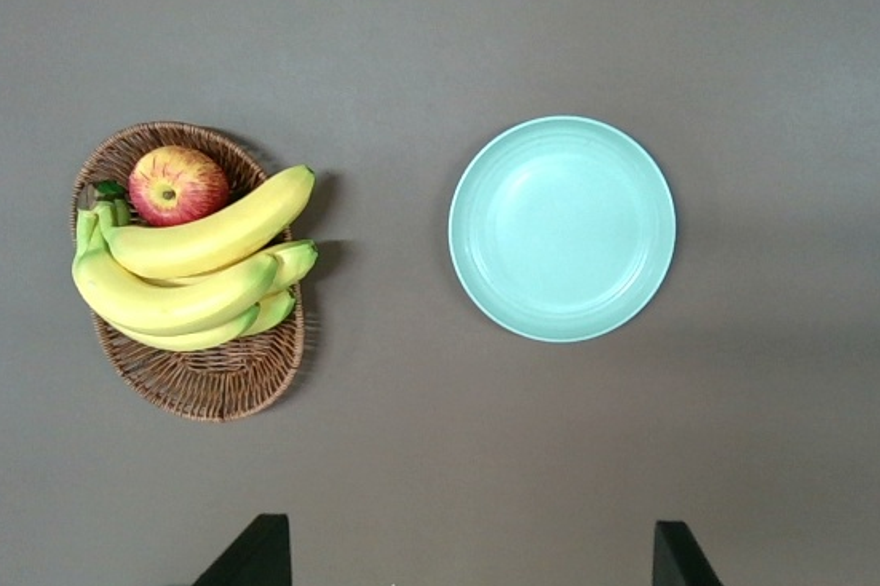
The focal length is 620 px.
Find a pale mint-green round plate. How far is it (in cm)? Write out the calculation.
Location: (561, 211)
Edge pixels: (449, 229), (676, 229)
Size in the image = 676 - 449 = 227 px
Actual size ~ 19.9 cm
Distance = focal length * actual size / size in the image = 620 * 19.9 / 227 = 54.4 cm
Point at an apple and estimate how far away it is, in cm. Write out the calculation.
Location: (178, 186)
Edge pixels: (131, 201), (219, 166)
Size in the image = sqrt((219 - 131)**2 + (201 - 166)**2) = 95 px
Actual size ~ 7.5 cm
Distance = focal length * actual size / size in the image = 620 * 7.5 / 95 = 48.9 cm
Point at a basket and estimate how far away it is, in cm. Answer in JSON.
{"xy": [227, 382], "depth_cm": 61.1}
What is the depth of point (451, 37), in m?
0.530
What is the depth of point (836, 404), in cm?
59.8
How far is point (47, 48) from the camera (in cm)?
54.8
